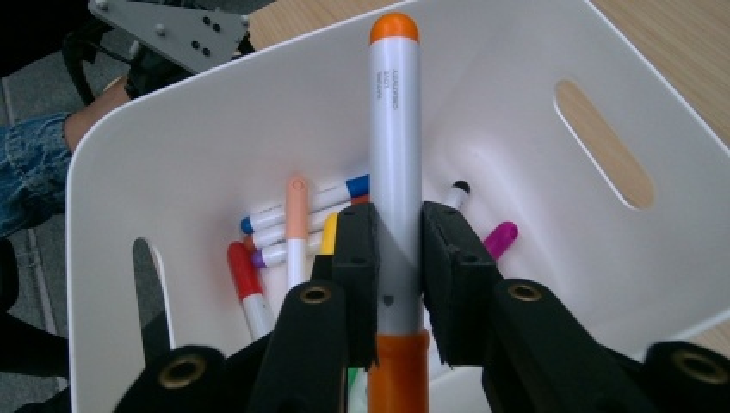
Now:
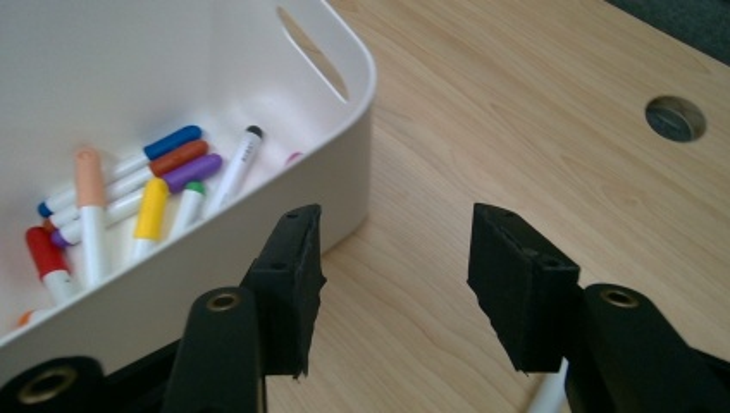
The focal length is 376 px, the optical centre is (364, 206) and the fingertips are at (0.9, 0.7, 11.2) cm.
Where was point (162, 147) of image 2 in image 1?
[364, 184]
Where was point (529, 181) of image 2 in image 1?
out of view
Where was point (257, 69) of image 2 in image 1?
[481, 122]
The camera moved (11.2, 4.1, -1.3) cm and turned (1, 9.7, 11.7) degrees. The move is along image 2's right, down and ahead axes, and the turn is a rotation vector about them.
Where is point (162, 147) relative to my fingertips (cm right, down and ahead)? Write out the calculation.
In image 1: (364, 184)
Lens distortion: small
Without the rotation = (364, 184) rotated by (-1, -9.7, -11.7) degrees = (296, 197)
Disparity in x = 296 - 162 = 134 px
Pixels from centre = 296 - 364 = -68 px
Depth = (focal length · move right - pixels from centre · move ahead) / disparity = (376 · 11.2 - (-68) · (-1.3)) / 134 = (4211.2 - 88.4) / 134 = 4122.8 / 134 = 30.8 cm
Right of the camera = (x - centre x) · depth / focal length = (162 - 364) · 30.8 / 376 = -16.5 cm
Down from the camera = (y - centre y) · depth / focal length = (147 - 206) · 30.8 / 376 = -4.8 cm
Offset = (right, down, depth) - fingertips = (-16.5, -4.8, 30.8) - (0.9, 0.7, 11.2) = (-17.4, -5.5, 19.6) cm
Is that point where the fingertips would close? no
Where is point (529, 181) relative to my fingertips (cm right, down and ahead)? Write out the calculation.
In image 1: out of view, so can't triangulate
Estimated depth ≈ 30.4 cm
Right of the camera = (x - centre x) · depth / focal length = (529 - 364) · 30.4 / 376 = 13.3 cm
Down from the camera = (y - centre y) · depth / focal length = (181 - 206) · 30.4 / 376 = -2.0 cm
Offset = (right, down, depth) - fingertips = (13.3, -2.0, 30.4) - (0.9, 0.7, 11.2) = (12.4, -2.7, 19.2) cm
Is that point where the fingertips would close? no
